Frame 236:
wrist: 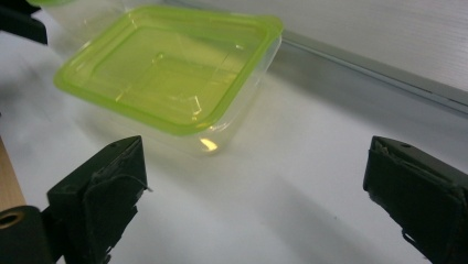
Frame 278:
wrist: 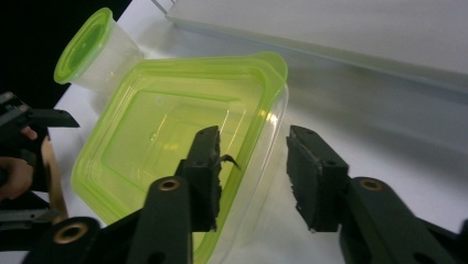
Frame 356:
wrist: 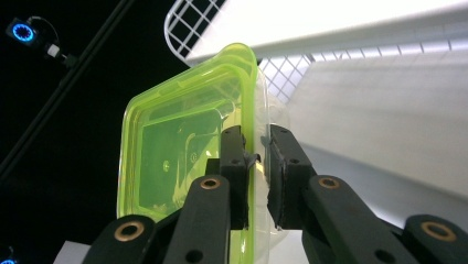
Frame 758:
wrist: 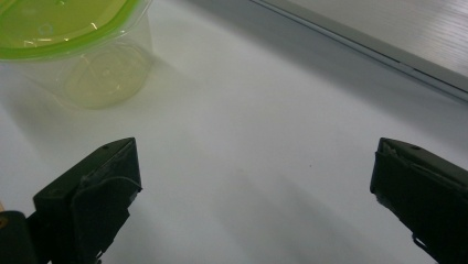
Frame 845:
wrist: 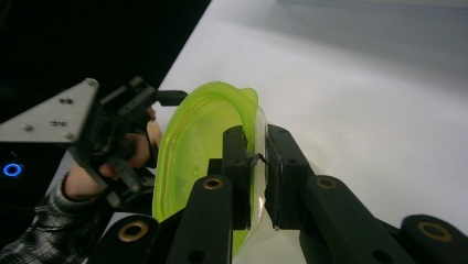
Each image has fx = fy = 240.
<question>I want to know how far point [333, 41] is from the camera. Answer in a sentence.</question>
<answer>I'd estimate 7.8in.</answer>
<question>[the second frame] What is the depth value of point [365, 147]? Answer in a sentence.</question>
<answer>I'd estimate 4.8in.</answer>
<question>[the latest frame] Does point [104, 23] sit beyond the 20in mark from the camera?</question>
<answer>Yes.</answer>
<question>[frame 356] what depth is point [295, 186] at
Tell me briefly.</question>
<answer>Estimated at 3.1in.</answer>
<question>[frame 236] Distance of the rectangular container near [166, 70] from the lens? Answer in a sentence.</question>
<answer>The rectangular container near [166, 70] sits about 9.3in away.</answer>
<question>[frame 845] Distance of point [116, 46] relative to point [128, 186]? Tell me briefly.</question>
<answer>Best guess: 37.1in.</answer>
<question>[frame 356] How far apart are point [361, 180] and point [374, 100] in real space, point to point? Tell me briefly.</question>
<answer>Roughly 4.0in in a straight line.</answer>
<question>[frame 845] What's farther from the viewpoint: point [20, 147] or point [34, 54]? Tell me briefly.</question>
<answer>Point [20, 147].</answer>
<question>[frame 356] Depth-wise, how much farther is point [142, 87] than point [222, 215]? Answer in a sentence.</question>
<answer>My estimate is 41.2in.</answer>
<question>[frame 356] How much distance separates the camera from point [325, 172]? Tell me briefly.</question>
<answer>Looks like 12.4in.</answer>
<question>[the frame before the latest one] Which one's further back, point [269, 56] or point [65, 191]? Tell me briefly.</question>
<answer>Probably point [269, 56].</answer>
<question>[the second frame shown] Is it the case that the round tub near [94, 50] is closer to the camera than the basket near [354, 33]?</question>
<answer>No.</answer>
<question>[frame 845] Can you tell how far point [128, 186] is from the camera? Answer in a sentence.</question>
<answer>It's about 9.3in away.</answer>
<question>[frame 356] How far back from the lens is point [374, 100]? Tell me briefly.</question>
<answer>11.8in, roughly.</answer>
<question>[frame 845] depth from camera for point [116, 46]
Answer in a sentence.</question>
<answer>Its depth is about 39.1in.</answer>
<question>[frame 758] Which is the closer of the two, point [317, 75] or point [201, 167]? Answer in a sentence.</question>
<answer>Point [201, 167] is nearer.</answer>
